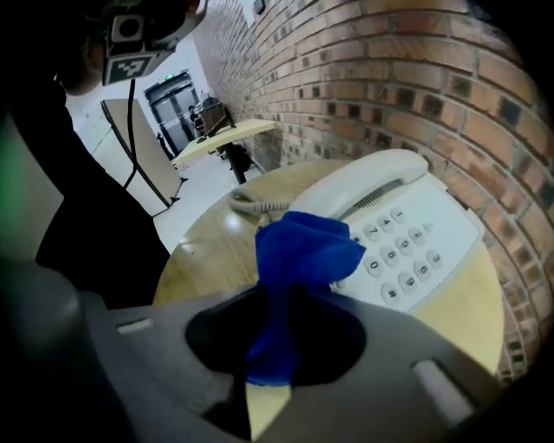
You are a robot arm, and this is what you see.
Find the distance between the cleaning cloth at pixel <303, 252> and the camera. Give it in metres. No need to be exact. 0.10 m
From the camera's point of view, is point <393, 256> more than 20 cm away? no
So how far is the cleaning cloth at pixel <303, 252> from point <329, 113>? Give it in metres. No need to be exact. 0.51 m
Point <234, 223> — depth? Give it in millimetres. 208 mm
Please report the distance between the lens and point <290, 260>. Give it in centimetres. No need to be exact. 10 cm
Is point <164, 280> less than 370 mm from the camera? yes
